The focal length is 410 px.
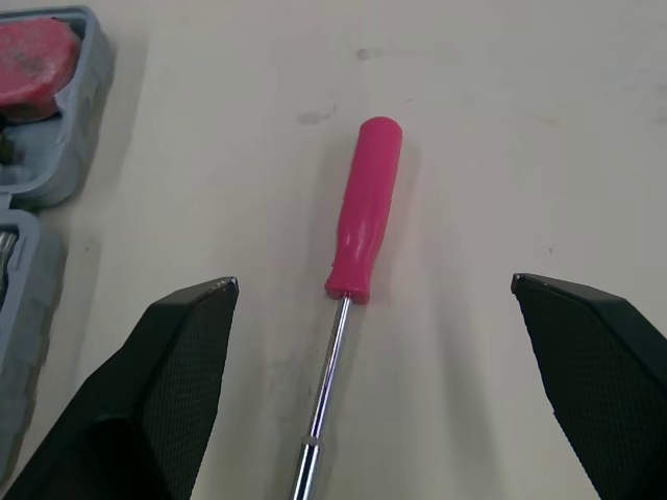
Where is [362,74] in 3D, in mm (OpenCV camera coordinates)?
(14, -92, 213)

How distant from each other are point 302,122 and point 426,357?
12.6 centimetres

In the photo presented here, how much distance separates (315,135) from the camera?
200 mm

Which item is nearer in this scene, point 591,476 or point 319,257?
point 591,476

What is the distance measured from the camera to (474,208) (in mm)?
177

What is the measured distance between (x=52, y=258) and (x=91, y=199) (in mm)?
34

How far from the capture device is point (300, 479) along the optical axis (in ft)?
0.450

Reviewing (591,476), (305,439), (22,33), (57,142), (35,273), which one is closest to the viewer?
(591,476)

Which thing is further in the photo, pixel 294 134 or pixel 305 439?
pixel 294 134

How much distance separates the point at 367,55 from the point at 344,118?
0.044 m

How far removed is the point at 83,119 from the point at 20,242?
73 mm

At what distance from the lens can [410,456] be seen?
142 millimetres

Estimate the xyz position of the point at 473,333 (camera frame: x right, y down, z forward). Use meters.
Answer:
(0.053, 0.032, 0.156)

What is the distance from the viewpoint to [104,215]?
0.620 feet

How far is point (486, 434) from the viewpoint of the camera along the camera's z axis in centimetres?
14.2

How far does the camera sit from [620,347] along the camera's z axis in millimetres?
65

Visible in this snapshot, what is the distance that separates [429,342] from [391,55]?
15.2 centimetres

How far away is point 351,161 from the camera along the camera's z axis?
7.53 inches

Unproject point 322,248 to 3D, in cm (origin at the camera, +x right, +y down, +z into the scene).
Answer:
(-0.5, -0.1, 17.6)

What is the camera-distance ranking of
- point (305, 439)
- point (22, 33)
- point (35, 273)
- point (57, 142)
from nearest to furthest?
point (305, 439) < point (35, 273) < point (57, 142) < point (22, 33)

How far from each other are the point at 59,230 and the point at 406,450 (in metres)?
0.177

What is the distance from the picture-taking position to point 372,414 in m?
0.148

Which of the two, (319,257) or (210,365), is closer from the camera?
(210,365)
